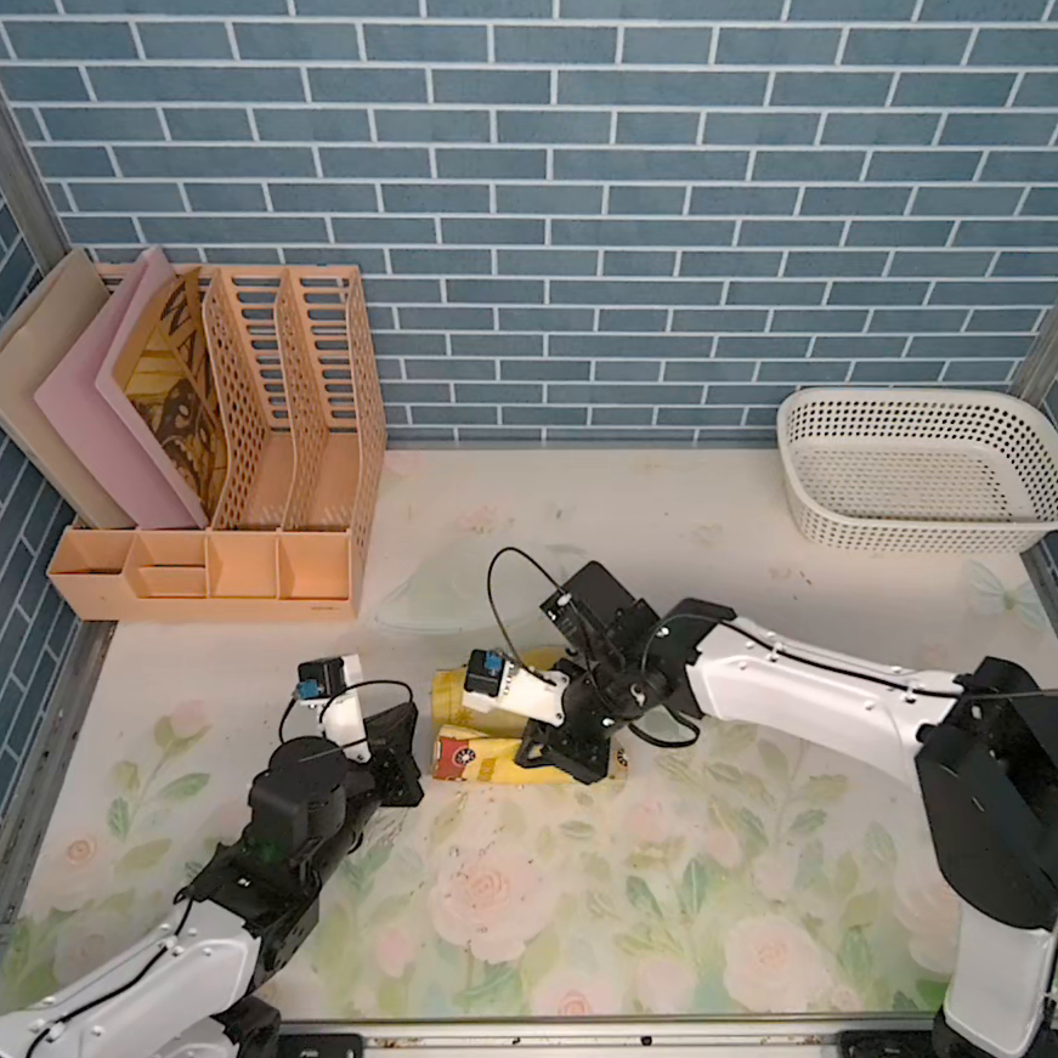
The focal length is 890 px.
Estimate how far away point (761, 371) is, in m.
1.176
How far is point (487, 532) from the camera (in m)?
1.133
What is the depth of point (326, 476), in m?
1.198
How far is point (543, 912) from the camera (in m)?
0.847
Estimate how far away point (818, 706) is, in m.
0.564
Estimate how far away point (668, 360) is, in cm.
116.2
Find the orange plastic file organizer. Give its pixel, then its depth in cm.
(295, 529), 108.3 cm
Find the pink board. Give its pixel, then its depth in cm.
(81, 394), 92.2 cm
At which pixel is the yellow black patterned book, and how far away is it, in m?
(169, 371), 1.006 m
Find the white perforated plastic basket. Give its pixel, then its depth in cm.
(869, 474), 120.0 cm
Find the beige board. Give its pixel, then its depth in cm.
(7, 379), 88.3 cm
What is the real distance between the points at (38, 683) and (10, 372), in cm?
35.1
